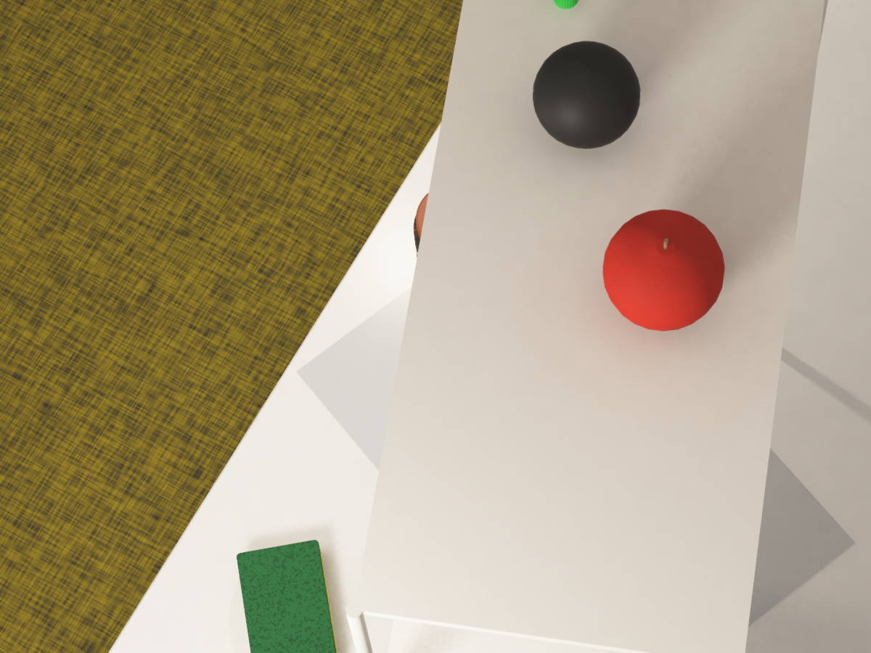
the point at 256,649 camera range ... 2.25 metres
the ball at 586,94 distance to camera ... 1.63 metres
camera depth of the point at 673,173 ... 1.67 metres
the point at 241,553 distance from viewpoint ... 2.28 metres
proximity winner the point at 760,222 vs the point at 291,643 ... the point at 760,222
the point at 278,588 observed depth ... 2.27 metres
